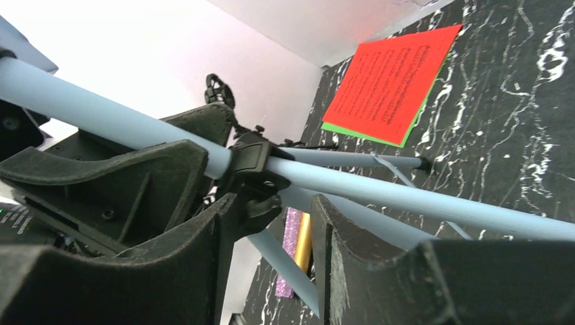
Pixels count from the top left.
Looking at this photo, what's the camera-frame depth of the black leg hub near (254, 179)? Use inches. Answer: Roughly 5.9 inches
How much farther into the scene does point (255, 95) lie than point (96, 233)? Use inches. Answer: Roughly 25.3 inches
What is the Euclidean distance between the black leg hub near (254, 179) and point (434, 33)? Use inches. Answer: Roughly 19.7 inches
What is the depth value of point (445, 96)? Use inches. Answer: Roughly 17.0 inches
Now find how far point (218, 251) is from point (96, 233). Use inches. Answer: Roughly 3.9 inches
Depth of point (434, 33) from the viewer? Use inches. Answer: Roughly 19.7 inches
